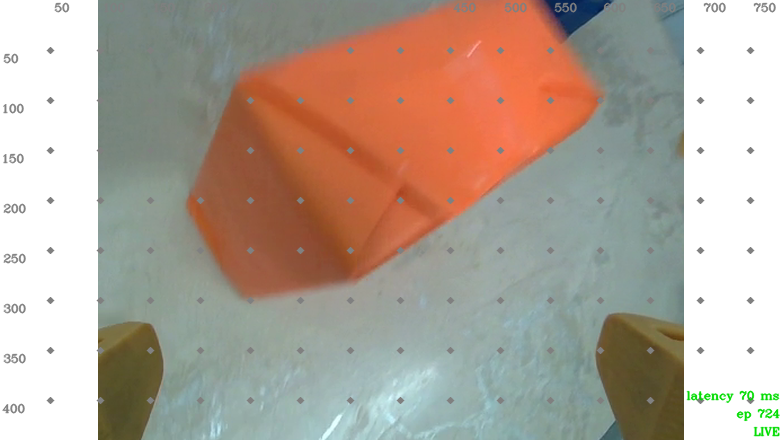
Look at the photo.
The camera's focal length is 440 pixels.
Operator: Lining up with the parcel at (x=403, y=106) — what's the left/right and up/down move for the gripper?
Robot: right 9 mm and up 30 mm
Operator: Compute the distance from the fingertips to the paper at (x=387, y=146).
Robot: roughly 61 mm
